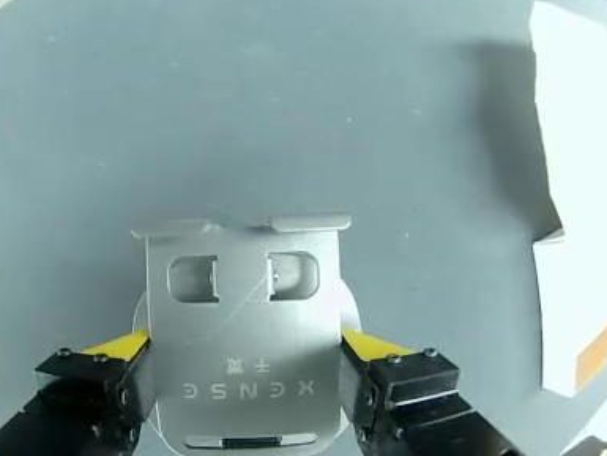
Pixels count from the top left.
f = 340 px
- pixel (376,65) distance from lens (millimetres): 229
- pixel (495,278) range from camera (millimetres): 230
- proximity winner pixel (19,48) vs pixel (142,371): pixel (142,371)
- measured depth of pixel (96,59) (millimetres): 197
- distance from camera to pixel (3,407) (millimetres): 161
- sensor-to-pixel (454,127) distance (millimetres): 235
